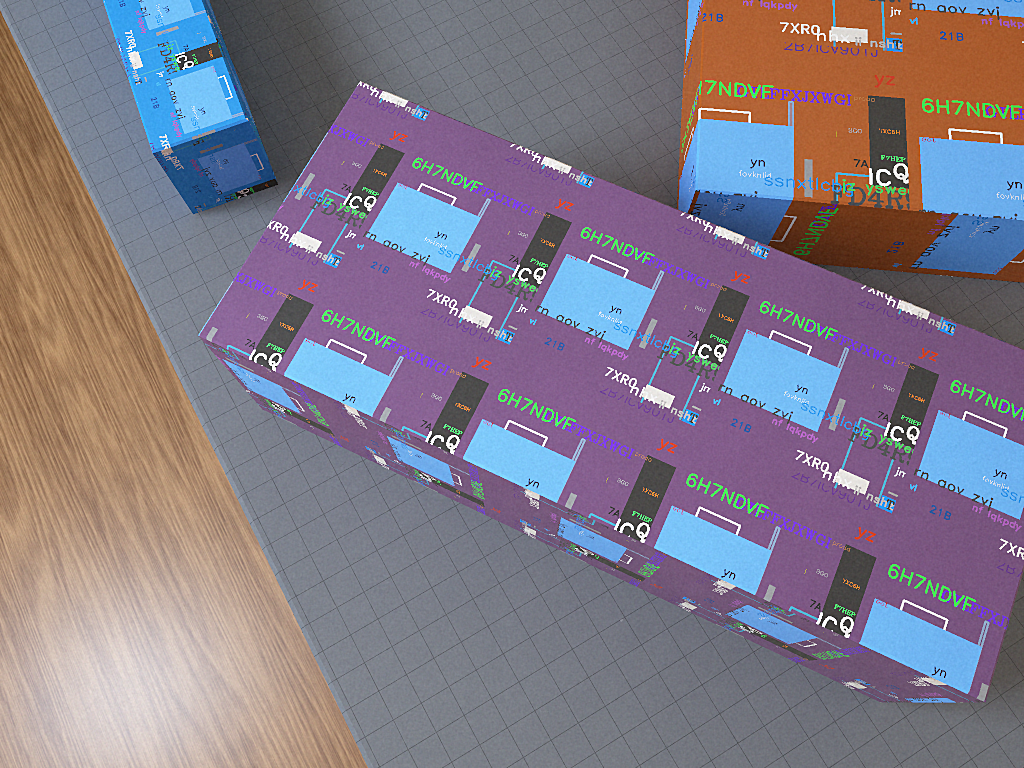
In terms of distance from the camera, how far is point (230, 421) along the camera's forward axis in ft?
1.170

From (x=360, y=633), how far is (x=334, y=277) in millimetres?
130

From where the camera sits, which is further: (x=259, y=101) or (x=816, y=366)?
(x=259, y=101)

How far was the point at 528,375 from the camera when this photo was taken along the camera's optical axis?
280 millimetres

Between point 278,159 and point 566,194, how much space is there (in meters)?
0.157

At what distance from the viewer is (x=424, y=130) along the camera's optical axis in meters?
0.309

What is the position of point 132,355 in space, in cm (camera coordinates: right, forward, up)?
(-46.8, 111.9, 3.5)

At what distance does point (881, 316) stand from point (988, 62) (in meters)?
0.140

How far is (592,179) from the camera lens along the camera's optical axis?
303 millimetres

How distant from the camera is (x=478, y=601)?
0.333m

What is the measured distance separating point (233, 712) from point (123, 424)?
0.365 meters

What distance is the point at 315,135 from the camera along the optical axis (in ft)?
1.313

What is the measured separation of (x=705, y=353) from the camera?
0.282 m

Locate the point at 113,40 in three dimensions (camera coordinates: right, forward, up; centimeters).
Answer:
(-18.3, 41.8, 15.8)

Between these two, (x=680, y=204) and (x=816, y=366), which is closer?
(x=816, y=366)

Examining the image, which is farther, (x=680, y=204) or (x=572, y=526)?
(x=680, y=204)

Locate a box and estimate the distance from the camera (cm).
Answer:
(646, 396), 27.7 cm

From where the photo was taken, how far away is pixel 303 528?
34.3 centimetres
